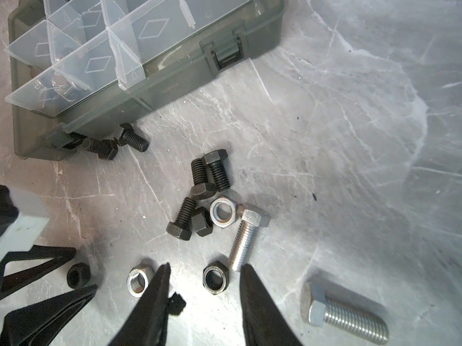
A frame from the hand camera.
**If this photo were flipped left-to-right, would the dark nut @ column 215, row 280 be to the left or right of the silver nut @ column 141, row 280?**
left

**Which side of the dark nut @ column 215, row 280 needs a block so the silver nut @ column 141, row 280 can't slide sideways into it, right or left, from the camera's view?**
left

